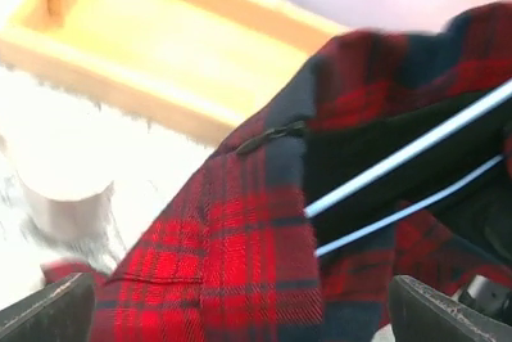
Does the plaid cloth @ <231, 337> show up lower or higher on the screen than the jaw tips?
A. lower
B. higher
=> A
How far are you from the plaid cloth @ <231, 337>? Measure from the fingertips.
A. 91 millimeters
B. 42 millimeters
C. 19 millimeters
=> C
